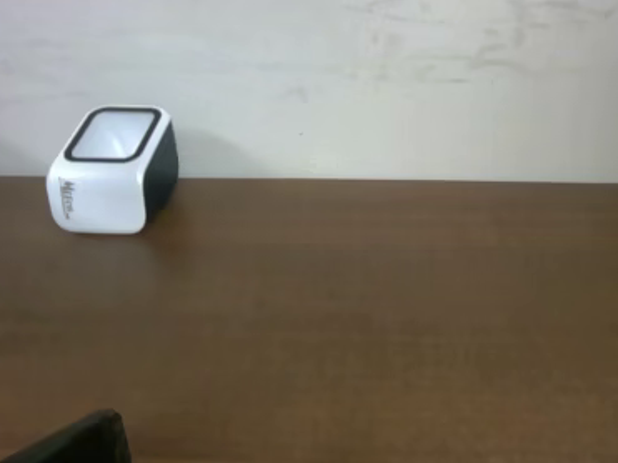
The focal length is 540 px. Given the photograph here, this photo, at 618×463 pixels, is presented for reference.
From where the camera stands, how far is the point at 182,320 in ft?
1.360

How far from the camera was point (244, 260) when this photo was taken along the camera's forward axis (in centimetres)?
48.5

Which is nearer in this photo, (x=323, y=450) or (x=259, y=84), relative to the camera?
(x=323, y=450)

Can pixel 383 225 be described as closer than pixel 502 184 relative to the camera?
Yes

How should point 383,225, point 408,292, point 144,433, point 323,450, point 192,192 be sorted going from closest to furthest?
point 323,450 < point 144,433 < point 408,292 < point 383,225 < point 192,192

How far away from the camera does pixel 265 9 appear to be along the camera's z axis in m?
0.567

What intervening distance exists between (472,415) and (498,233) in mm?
237

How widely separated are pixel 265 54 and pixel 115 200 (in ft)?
0.708

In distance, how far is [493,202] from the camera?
562mm

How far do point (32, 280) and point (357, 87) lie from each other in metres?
0.359

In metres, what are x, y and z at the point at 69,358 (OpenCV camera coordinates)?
(-0.158, 0.086, 0.386)

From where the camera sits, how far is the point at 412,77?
1.888ft

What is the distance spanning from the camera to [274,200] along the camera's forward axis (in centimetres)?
59.2

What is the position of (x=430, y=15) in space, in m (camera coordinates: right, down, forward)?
(0.126, -0.222, 0.545)

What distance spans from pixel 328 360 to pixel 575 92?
41.3cm

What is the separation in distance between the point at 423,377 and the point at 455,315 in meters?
0.072

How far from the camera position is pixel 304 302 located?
42.5 cm

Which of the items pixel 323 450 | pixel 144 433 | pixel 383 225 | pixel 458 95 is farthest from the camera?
pixel 458 95

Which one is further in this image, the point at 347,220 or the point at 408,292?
the point at 347,220

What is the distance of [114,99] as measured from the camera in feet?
2.072

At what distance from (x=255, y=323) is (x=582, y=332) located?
9.39 inches

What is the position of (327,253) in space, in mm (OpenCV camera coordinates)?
(18, 20, 488)

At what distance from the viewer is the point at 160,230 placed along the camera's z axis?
0.545 meters
